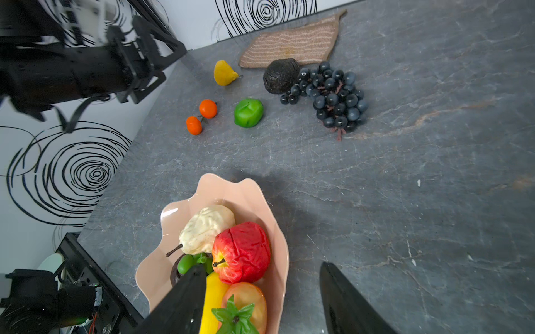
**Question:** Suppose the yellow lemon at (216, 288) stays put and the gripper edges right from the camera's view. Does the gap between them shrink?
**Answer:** no

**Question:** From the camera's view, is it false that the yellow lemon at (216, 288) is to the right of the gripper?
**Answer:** yes

